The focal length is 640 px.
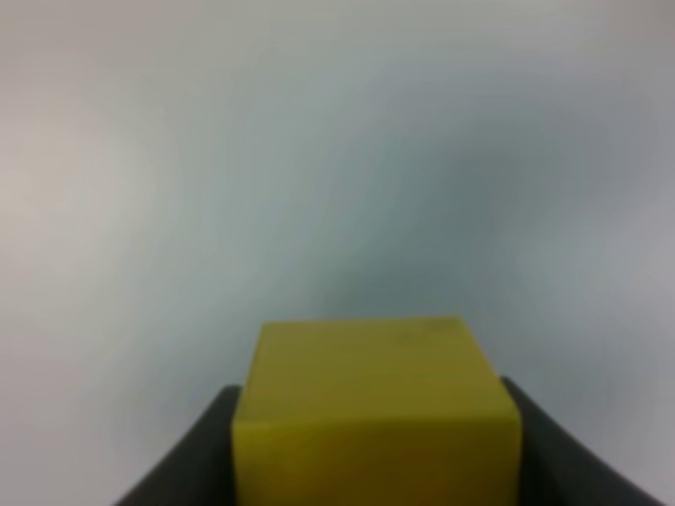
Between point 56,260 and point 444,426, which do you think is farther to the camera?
point 56,260

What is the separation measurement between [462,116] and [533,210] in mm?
39

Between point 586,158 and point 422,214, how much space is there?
59 millimetres

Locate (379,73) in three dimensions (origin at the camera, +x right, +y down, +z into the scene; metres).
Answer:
(0.012, -0.055, 0.196)

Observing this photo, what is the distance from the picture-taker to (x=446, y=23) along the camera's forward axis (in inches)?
7.82

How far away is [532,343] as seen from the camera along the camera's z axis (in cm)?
21.5

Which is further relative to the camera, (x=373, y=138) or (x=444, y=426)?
(x=373, y=138)

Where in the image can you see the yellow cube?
(378, 410)

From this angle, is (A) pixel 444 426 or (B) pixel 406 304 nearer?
(A) pixel 444 426

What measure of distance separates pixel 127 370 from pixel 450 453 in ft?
0.384

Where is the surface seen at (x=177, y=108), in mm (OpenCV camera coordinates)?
(-46, -42, 185)

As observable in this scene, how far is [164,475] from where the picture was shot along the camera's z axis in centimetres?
10.2

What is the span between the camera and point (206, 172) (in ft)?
0.619

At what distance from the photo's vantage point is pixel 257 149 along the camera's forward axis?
191 mm

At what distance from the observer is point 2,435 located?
186 millimetres

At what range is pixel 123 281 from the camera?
18.7 centimetres

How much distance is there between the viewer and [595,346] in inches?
8.68

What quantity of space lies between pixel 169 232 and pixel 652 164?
6.24 inches
